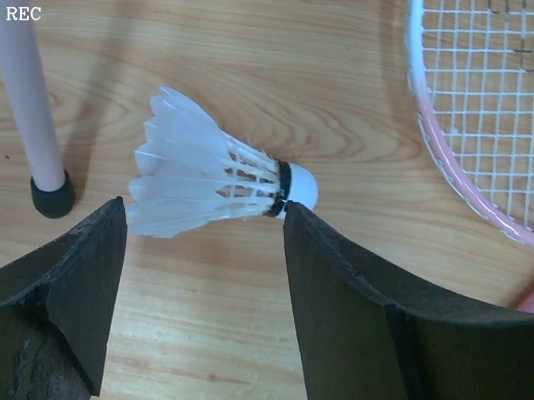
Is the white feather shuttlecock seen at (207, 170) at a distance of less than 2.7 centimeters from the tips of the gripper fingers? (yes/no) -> no
